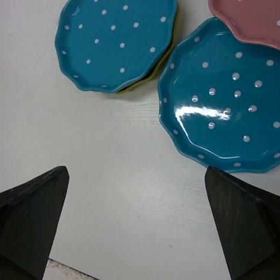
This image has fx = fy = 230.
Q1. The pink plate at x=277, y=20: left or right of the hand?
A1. right

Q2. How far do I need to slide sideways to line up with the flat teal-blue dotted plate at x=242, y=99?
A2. right 13.1 cm

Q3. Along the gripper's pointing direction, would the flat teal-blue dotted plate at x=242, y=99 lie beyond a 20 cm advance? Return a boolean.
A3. false

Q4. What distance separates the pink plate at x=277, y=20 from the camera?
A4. 24.2 cm

